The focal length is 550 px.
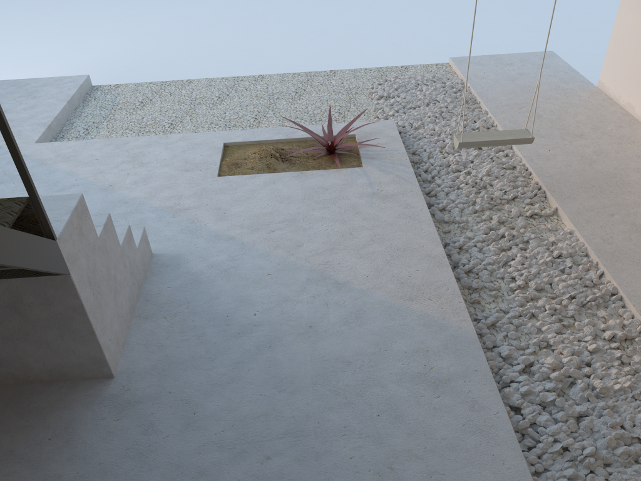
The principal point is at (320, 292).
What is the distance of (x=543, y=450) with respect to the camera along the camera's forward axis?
2.15m

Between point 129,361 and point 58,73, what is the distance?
7.25 meters

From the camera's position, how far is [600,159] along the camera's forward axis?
390cm

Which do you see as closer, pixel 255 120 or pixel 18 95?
pixel 255 120

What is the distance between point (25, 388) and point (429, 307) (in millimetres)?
1878

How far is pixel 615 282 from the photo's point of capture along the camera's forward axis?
2.88m

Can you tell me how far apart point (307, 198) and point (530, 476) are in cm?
218

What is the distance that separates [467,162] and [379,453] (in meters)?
2.61

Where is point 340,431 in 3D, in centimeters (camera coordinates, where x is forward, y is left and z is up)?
(217, -8, -54)

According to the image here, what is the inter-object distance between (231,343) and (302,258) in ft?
2.35

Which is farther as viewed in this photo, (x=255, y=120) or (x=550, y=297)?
(x=255, y=120)

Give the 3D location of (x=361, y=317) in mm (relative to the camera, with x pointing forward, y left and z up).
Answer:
(2670, -198, -118)

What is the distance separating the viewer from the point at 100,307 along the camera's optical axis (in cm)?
234

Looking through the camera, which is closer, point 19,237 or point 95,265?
point 19,237

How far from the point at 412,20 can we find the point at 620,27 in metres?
5.57

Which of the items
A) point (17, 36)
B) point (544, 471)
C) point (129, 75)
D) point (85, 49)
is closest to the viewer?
point (544, 471)

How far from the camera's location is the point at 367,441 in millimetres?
2130

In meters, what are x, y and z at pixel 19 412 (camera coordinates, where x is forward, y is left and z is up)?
(2.32, 1.26, -0.50)

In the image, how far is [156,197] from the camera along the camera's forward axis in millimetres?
3652

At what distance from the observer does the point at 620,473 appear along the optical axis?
207 cm

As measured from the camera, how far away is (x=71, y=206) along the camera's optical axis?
216 cm

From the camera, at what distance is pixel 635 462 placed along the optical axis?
84.0 inches

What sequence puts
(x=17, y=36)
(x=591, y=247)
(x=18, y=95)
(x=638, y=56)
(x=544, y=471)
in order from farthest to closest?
(x=17, y=36)
(x=18, y=95)
(x=638, y=56)
(x=591, y=247)
(x=544, y=471)
